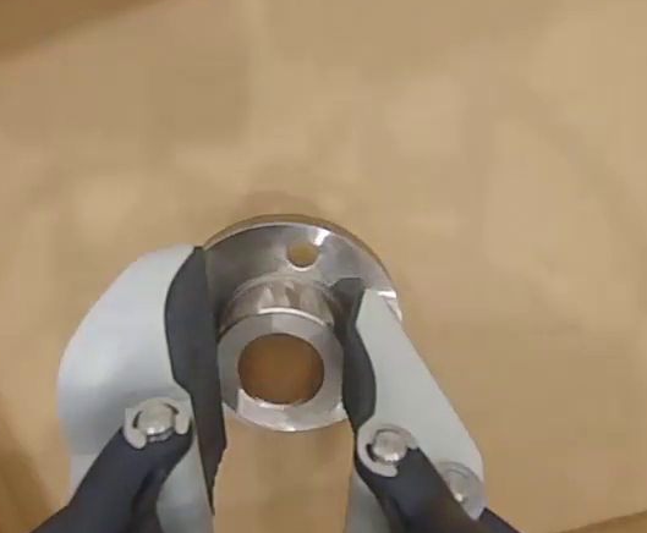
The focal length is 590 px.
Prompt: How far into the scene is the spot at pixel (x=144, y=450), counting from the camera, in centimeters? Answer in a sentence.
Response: From the lens, the spot at pixel (x=144, y=450) is about 8.6 cm away.

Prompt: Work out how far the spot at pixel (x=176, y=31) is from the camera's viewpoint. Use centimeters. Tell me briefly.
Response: The spot at pixel (x=176, y=31) sits 15.3 cm from the camera.

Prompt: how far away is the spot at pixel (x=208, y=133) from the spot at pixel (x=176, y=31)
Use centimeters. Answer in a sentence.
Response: The segment joining the spot at pixel (x=176, y=31) and the spot at pixel (x=208, y=133) has a length of 2.7 cm.

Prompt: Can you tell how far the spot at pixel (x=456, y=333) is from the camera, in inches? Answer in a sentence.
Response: The camera is separated from the spot at pixel (x=456, y=333) by 6.8 in.

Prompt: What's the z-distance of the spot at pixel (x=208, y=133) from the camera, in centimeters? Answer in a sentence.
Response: Looking through the camera, the spot at pixel (x=208, y=133) is about 15.9 cm away.

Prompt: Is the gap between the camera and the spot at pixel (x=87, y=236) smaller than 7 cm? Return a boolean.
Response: False

